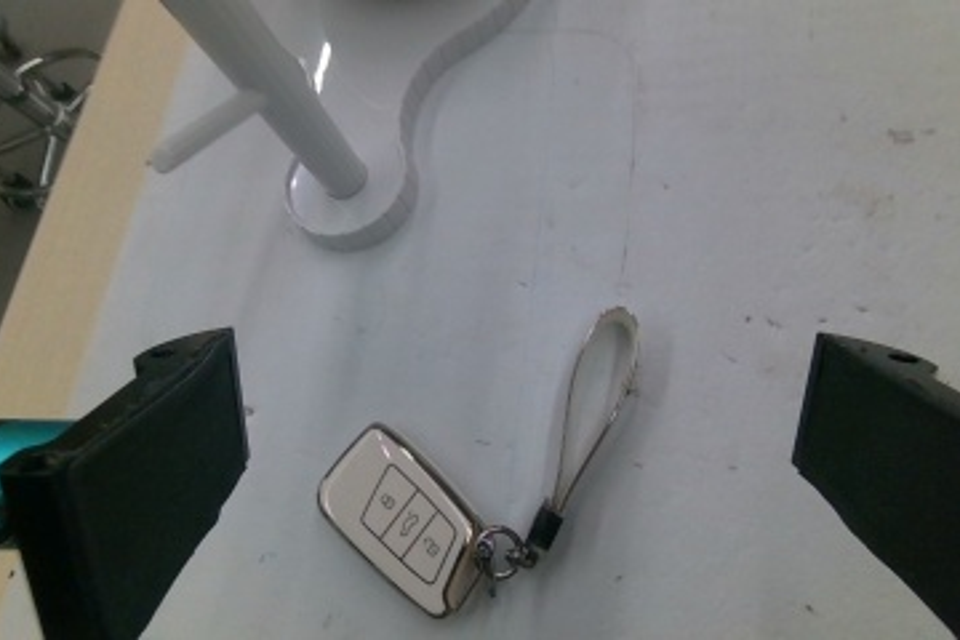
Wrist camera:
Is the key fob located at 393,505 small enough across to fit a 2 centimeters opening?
No
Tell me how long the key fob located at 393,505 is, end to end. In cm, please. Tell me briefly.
Roughly 6.4 centimeters at its longest.
